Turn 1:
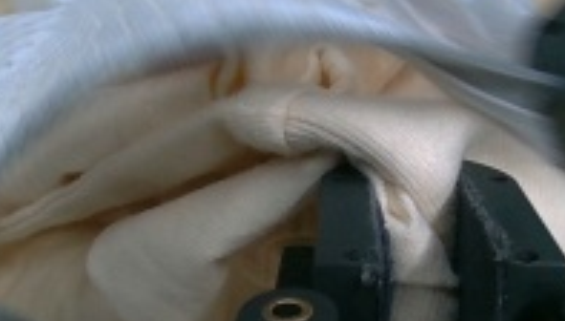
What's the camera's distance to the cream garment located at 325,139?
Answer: 4.1 inches.
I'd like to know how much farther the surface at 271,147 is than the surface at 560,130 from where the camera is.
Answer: 1.4 inches.
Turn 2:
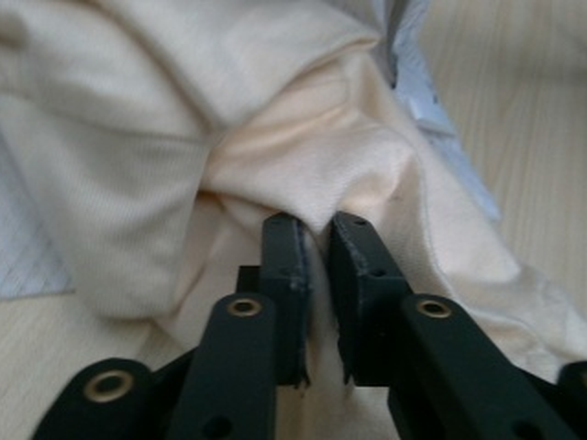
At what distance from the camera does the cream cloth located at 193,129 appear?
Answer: 3.4 inches.
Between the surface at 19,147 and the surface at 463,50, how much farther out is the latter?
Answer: 5.4 inches.
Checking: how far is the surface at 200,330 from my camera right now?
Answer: 3.9 inches.
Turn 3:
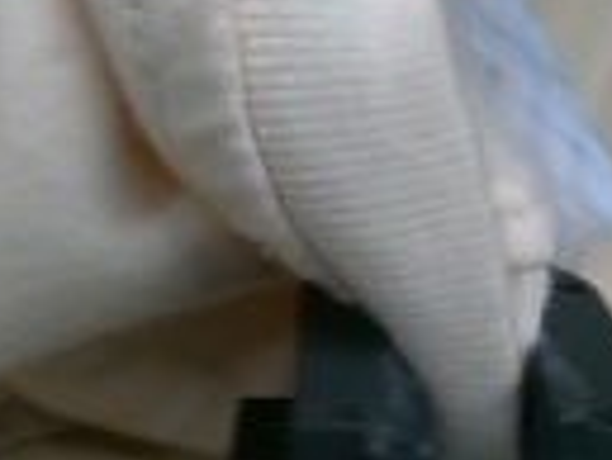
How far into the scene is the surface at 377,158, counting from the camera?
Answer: 3.0 inches.
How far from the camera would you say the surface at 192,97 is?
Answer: 2.9 inches.
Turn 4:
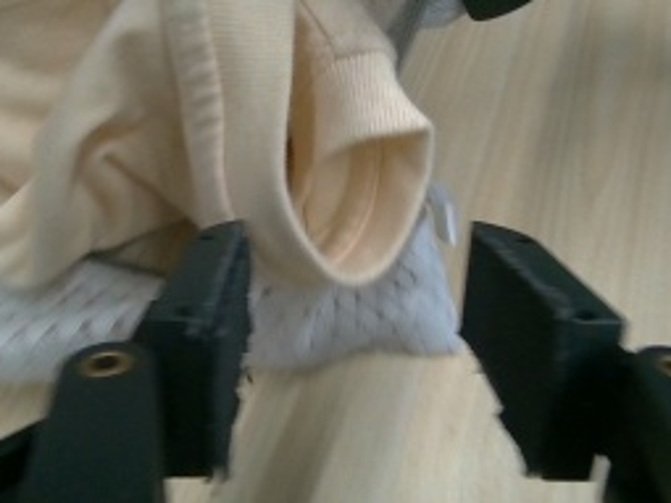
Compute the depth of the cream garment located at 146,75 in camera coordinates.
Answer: 5.2 inches.
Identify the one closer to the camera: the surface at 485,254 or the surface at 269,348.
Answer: The surface at 485,254.
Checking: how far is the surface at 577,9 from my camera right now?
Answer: 10.2 inches.
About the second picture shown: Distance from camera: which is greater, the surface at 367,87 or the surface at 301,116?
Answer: The surface at 367,87.
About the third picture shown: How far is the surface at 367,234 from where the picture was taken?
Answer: 3.0 inches.
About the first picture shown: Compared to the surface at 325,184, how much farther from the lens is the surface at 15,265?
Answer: 2.8 inches.
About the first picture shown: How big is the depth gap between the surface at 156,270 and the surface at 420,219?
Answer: 0.9 inches.
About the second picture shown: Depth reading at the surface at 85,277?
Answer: 3.7 inches.
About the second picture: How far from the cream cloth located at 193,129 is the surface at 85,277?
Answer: 1.7 inches.
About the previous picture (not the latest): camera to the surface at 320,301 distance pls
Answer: 3.4 inches.
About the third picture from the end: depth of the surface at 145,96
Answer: 3.2 inches.
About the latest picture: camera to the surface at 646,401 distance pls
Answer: 2.5 inches.
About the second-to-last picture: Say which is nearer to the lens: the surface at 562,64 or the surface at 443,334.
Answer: The surface at 443,334.
